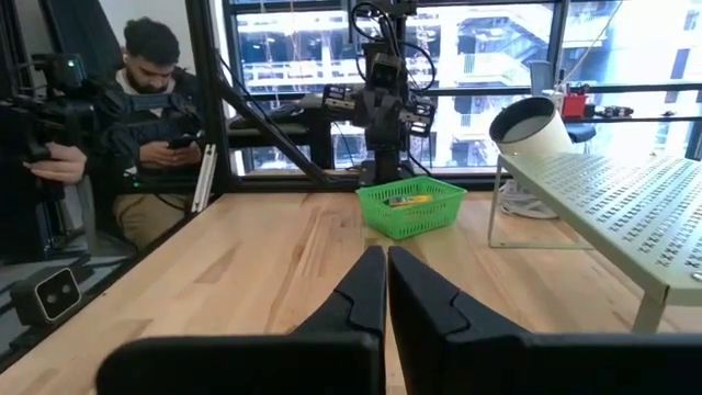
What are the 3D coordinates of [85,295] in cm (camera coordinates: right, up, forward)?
(-31.9, -11.5, 41.1)

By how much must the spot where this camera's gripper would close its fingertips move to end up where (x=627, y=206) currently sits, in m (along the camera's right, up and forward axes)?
(0.211, 0.011, 0.179)

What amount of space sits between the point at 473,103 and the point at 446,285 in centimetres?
366.3

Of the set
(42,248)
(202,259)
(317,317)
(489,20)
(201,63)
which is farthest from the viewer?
(489,20)

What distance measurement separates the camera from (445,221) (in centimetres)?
58.6

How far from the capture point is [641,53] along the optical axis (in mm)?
3242

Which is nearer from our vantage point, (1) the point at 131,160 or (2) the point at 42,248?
(1) the point at 131,160

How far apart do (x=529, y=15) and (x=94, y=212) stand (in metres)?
3.743

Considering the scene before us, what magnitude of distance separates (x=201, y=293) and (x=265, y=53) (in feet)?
11.198

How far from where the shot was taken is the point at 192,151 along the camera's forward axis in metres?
1.366

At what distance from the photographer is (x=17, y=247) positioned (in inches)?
91.34

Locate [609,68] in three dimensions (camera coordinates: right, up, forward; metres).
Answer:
(2.374, 1.216, 3.316)

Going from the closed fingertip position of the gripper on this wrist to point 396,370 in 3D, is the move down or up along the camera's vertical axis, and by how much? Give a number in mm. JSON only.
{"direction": "down", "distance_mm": 132}

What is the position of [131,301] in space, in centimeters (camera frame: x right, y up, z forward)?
(-26.6, -12.2, 41.4)

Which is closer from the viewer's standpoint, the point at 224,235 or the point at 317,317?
the point at 317,317

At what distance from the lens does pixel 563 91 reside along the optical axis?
2.219 m

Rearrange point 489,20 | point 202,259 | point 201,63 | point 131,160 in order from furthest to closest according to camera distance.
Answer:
point 489,20, point 131,160, point 201,63, point 202,259

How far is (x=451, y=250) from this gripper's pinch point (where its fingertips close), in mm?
429

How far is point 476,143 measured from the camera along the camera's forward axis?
3.502 metres

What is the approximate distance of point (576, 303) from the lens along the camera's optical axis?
0.390 metres

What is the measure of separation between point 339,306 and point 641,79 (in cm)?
430.5

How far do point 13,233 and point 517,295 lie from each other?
3081 mm

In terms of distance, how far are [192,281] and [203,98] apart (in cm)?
42.2

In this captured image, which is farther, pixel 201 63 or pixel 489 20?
pixel 489 20

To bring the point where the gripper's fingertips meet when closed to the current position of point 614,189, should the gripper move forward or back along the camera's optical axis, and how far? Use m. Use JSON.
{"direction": "forward", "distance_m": 0.221}

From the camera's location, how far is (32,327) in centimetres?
35.4

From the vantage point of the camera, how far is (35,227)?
90.49 inches
